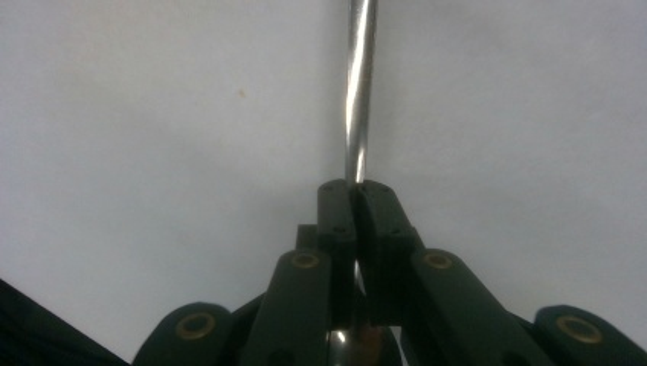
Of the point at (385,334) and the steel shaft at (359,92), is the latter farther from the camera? yep
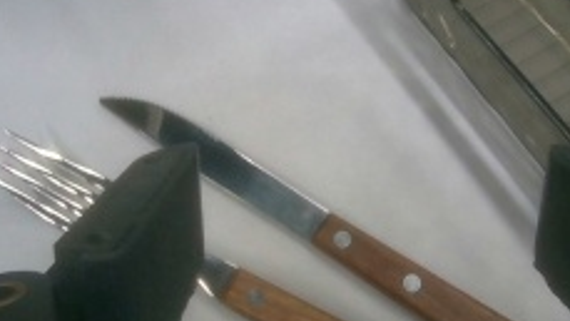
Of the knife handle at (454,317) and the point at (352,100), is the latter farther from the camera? yep
